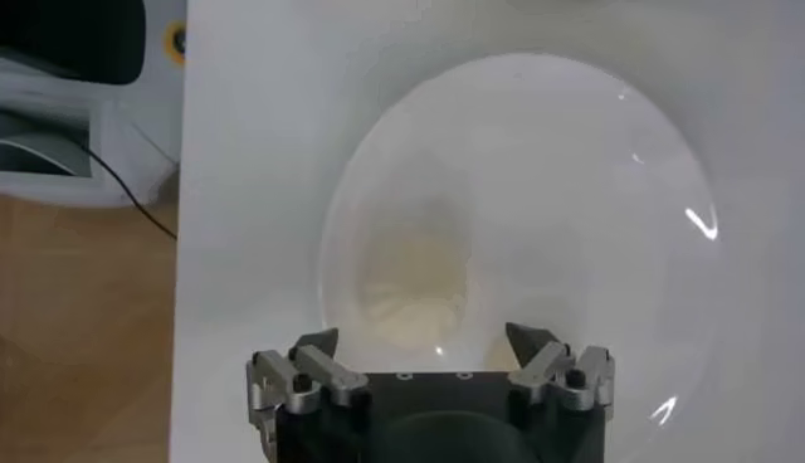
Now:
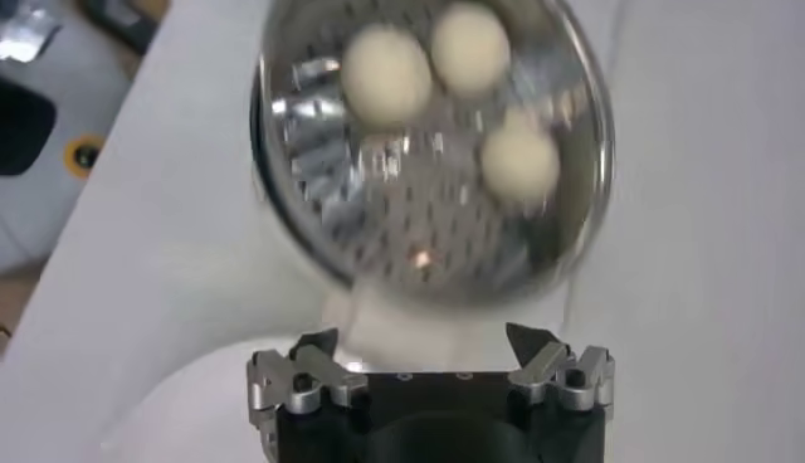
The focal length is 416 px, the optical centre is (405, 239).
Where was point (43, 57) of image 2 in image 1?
out of view
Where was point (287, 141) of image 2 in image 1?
out of view
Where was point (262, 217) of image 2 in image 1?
out of view
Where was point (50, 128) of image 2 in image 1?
[144, 23]
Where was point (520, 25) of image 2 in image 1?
out of view
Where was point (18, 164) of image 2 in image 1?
[131, 69]
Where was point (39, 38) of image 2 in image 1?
out of view
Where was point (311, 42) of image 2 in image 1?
out of view
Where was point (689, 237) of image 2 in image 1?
out of view
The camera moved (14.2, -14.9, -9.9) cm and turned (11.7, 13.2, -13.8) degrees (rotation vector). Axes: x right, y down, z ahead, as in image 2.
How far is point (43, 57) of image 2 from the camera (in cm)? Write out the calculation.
In image 1: out of view, so can't triangulate
Depth by eye ~ 78.4 cm
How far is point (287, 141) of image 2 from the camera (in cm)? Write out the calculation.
In image 1: out of view, so can't triangulate
Depth by eye ~ 31.5 cm
